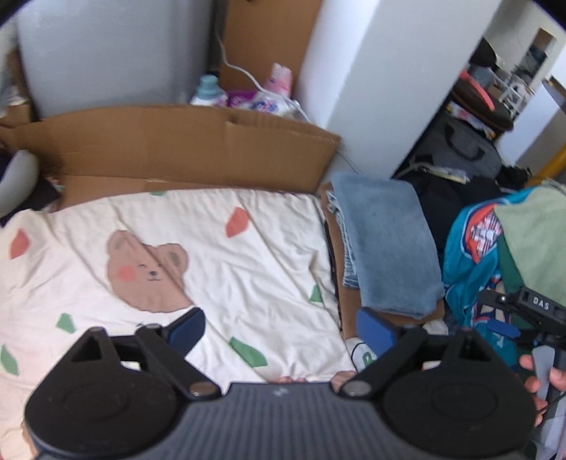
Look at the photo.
### What's the depth of the brown cardboard panel at 184,149 in this frame? Roughly is fine.
56 cm.

### Which object has the greater depth, the point at 276,174 or the point at 256,291?
The point at 276,174.

### Between the cream bear-print bedsheet at 212,255 and the point at 282,199, which is further from where the shot was taken?
The point at 282,199.

### What depth would a depth sensor at the camera report for the folded light-blue fleece garment at 389,244? Roughly is fine.
48 cm.

### For this image, is the camera closer to the point at 436,78 or not, when compared with the point at 90,148?
Yes.

### what depth is the point at 95,119 at
Roughly is fine.
46 cm.

### Let me know the depth of the point at 167,118. Roughly is fine.
48 cm.

